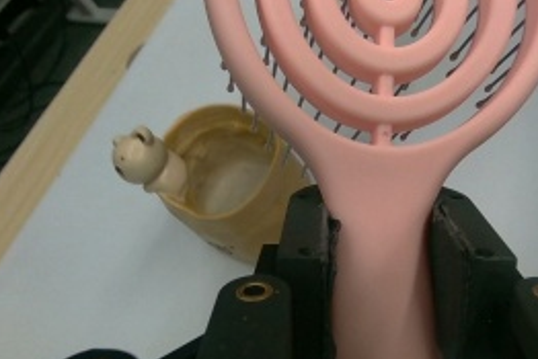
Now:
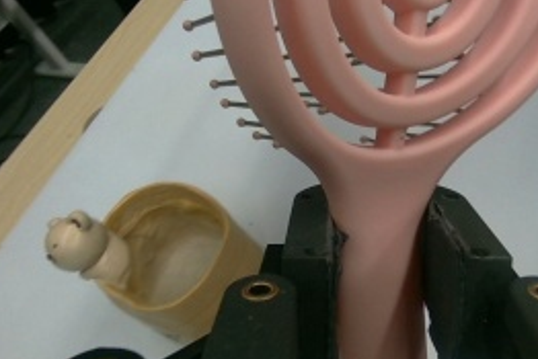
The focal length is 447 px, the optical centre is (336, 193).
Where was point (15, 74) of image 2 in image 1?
[47, 21]
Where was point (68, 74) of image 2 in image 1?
[100, 20]
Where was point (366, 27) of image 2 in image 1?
moved
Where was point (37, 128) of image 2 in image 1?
[83, 65]
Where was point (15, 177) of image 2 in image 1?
[66, 112]
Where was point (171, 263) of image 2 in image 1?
[221, 184]
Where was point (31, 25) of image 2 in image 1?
out of view
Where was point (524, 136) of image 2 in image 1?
out of view
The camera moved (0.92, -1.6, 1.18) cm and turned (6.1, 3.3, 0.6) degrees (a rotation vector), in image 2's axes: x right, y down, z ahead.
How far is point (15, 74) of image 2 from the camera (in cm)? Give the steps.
Match in image 1: (47, 21)
Lens distortion: small
With the camera's turn undone = (47, 21) rotated by (-6.1, -3.3, -0.6) degrees = (18, 71)
Shift in x = 18 − 15 = 3 px, too small to triangulate
Estimated depth ≈ 177.1 cm
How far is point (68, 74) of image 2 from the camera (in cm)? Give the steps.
Match in image 1: (100, 20)
Lens distortion: small
With the camera's turn undone = (100, 20) rotated by (-6.1, -3.3, -0.6) degrees = (73, 71)
Shift in x = 73 − 68 = 5 px, too small to triangulate
Estimated depth ≈ 167.6 cm
